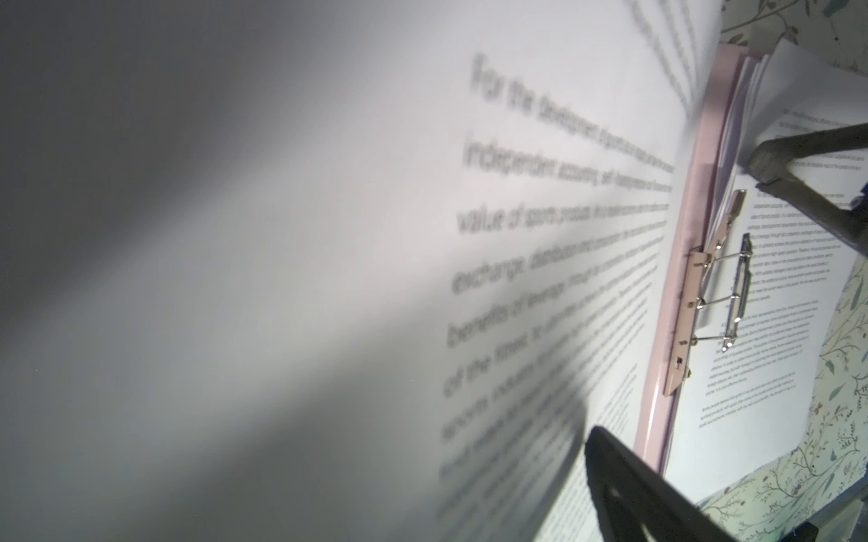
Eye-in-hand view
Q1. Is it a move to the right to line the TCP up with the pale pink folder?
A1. yes

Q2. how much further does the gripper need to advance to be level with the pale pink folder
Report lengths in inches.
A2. Roughly 3.2 in ahead of the tips.

